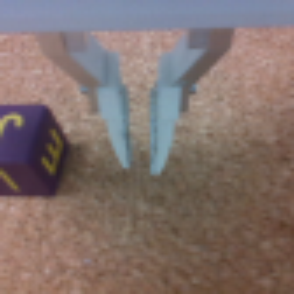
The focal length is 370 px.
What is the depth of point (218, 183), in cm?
18.8
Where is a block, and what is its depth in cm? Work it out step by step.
Position in the image: (33, 148)
Edges: (35, 106), (35, 194)
Size in the image = 194 - 106 = 88 px
True size ≈ 4.5 cm
Distance = focal length * true size / size in the image = 370 * 4.5 / 88 = 18.9 cm
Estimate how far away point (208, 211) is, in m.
0.180
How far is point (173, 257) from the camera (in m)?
0.170
